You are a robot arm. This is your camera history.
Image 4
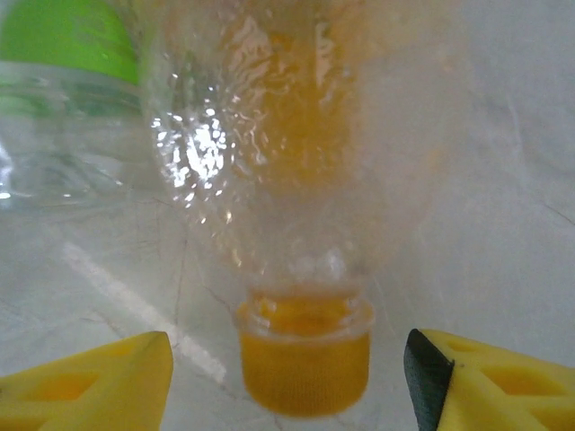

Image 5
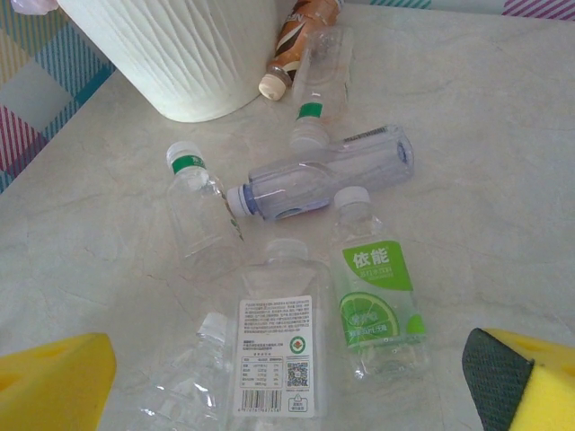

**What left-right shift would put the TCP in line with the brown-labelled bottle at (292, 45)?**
Right 8 millimetres.

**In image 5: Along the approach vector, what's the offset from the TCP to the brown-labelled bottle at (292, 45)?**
421 millimetres.

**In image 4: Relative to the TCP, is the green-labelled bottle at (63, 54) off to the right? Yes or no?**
No.

